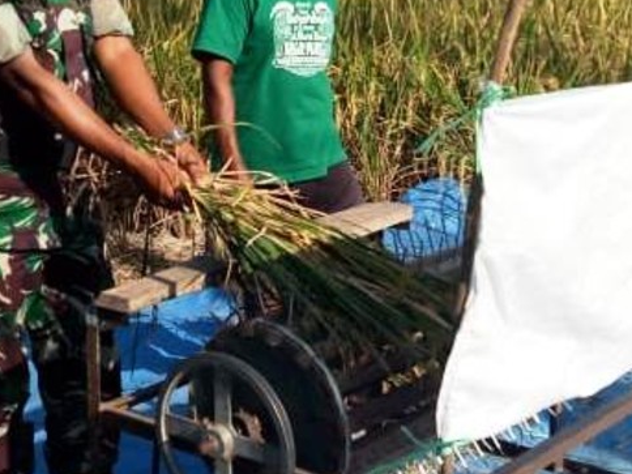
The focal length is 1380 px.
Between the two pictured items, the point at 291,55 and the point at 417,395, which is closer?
the point at 417,395

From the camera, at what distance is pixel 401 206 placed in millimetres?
3176

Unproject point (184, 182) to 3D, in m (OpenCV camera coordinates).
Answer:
(-0.26, -0.11, 2.68)

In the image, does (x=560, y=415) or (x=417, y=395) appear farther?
(x=560, y=415)

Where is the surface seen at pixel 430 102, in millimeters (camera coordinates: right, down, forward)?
(472, -556, 5736)

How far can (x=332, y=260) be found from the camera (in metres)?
2.68

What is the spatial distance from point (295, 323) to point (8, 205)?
0.71 meters

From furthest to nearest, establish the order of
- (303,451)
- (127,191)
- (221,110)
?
(127,191) > (221,110) > (303,451)

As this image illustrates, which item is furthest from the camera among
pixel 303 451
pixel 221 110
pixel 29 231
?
pixel 221 110

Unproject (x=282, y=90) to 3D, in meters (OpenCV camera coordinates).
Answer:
(-0.09, -0.38, 3.64)

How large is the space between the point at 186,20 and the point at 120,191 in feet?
2.69

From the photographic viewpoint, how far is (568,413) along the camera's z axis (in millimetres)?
3919

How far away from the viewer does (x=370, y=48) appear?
19.0ft

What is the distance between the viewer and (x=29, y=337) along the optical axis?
3171mm

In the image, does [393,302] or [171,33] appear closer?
[393,302]

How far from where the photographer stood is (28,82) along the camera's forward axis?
105 inches

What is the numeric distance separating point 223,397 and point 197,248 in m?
3.04

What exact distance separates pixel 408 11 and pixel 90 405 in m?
3.80

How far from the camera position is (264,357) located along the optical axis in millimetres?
2442

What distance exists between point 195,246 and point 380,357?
2.96m

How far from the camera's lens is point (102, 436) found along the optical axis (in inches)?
109

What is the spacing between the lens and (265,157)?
3.67 m

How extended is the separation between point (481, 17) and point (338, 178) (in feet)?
8.27
